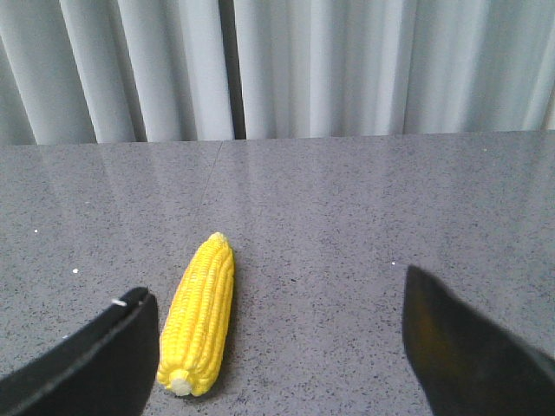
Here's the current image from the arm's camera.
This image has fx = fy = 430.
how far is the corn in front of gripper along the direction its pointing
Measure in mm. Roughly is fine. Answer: 184 mm
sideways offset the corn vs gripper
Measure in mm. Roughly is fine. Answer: left by 63 mm
